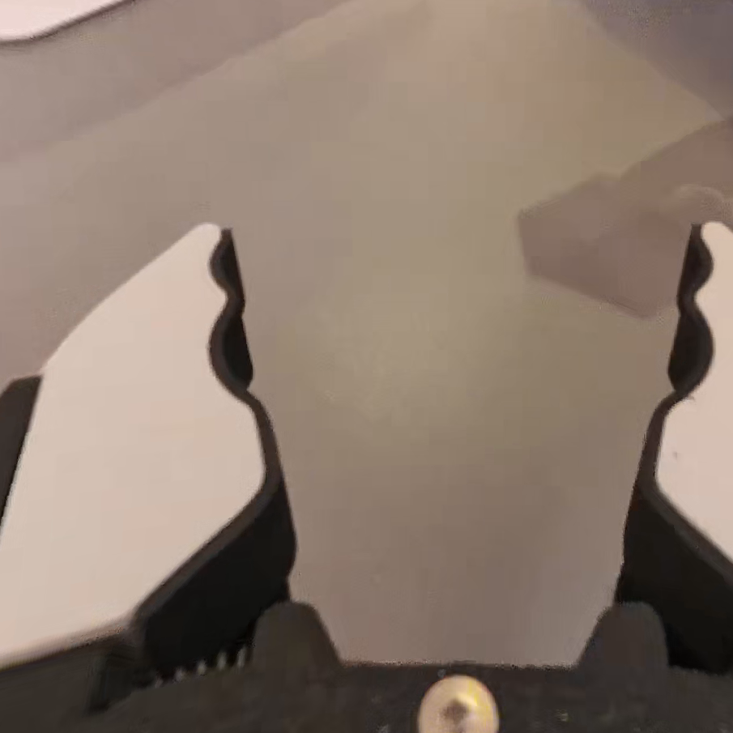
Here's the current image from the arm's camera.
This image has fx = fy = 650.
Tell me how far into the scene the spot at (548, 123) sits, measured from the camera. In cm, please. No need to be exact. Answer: 29
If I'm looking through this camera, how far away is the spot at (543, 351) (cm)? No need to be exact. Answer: 24
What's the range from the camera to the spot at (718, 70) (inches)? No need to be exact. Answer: 12
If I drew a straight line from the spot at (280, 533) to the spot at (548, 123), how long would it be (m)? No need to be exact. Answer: 0.27
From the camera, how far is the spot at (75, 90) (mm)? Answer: 306
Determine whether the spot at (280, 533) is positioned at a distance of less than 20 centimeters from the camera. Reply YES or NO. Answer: YES
